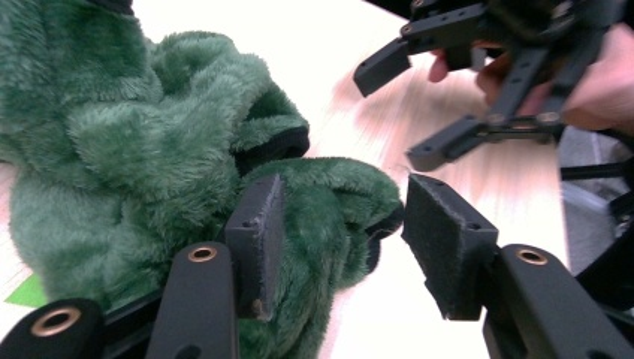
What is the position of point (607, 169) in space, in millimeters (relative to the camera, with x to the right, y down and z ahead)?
(958, -33, 1062)

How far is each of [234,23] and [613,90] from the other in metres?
0.27

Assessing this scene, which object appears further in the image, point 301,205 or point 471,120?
point 471,120

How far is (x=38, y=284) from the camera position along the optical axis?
13.3cm

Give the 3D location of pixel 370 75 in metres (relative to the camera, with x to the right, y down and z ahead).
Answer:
(0.037, -0.073, 0.228)

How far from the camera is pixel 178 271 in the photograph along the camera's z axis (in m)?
0.06

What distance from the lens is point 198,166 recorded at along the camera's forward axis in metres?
0.11

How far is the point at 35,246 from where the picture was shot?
0.11 metres

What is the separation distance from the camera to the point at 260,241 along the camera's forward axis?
0.07 m

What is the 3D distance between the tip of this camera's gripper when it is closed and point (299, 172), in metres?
0.04

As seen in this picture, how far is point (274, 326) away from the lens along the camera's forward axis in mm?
111

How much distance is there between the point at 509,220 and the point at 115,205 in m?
0.22

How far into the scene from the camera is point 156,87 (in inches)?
5.03

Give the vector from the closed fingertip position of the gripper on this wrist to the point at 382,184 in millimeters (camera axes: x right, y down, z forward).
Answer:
(20, -5, 36)

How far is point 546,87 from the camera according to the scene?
0.18 meters

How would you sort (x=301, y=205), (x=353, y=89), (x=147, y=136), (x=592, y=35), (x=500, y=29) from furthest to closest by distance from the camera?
(x=353, y=89) → (x=500, y=29) → (x=592, y=35) → (x=301, y=205) → (x=147, y=136)

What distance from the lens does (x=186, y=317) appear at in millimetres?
51

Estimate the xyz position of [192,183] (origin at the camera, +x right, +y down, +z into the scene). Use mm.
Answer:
(-43, 1, 110)

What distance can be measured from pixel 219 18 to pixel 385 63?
145 millimetres

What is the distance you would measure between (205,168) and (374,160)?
0.13 metres

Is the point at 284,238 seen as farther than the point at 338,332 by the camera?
No

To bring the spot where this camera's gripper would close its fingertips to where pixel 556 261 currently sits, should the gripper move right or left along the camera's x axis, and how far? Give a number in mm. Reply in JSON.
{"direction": "right", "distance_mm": 38}

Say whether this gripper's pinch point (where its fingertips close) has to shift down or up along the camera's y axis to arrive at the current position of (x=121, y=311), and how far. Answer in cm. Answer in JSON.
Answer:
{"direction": "down", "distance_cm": 1.8}

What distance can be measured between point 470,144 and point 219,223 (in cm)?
13.7

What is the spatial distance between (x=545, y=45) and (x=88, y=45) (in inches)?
8.24

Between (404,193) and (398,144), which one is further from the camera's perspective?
(398,144)

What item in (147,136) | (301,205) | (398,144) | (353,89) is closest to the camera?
(147,136)
